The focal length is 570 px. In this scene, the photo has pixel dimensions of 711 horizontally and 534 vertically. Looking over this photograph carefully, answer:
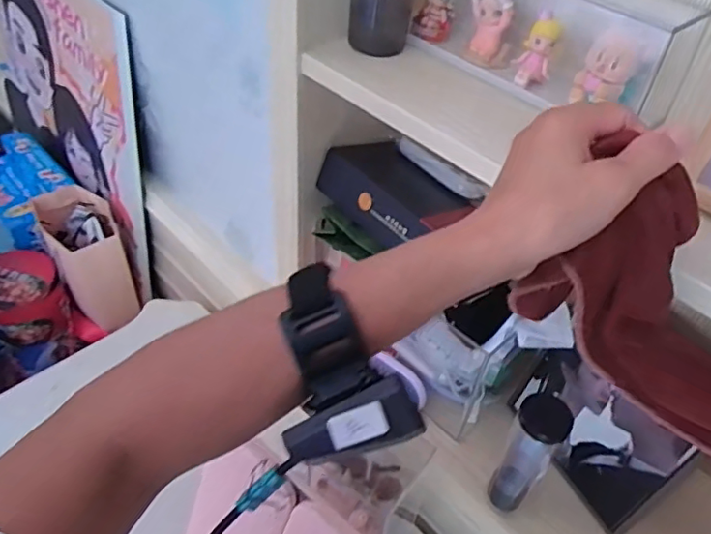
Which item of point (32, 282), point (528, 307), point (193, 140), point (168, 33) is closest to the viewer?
point (528, 307)

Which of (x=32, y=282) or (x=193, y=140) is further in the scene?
(x=32, y=282)

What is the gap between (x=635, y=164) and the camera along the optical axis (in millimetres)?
290

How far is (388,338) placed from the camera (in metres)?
0.312

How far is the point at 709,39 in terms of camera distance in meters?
0.462

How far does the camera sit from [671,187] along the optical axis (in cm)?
30.9

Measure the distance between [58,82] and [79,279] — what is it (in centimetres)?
35.2

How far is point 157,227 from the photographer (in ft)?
3.577

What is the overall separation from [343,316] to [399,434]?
6.7cm

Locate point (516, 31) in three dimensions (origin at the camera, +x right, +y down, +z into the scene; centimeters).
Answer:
(16.2, -23.7, 56.7)

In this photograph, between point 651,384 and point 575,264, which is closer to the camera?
point 575,264

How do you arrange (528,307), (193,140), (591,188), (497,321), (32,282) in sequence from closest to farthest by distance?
(591,188)
(528,307)
(497,321)
(193,140)
(32,282)

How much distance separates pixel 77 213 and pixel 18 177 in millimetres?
192

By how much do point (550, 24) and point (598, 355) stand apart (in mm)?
312

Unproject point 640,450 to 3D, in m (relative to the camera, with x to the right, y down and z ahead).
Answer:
(0.300, 0.193, 0.598)

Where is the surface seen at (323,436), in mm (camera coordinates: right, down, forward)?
(-16, 87, 298)

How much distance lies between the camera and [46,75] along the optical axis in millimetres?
1055

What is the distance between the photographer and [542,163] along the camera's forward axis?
29.8cm

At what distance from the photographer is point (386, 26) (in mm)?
565

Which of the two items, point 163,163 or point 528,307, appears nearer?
point 528,307

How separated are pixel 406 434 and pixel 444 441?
1.456ft

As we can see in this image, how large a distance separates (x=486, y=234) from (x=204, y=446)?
18.6 cm

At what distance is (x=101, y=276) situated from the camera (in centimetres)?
105.6
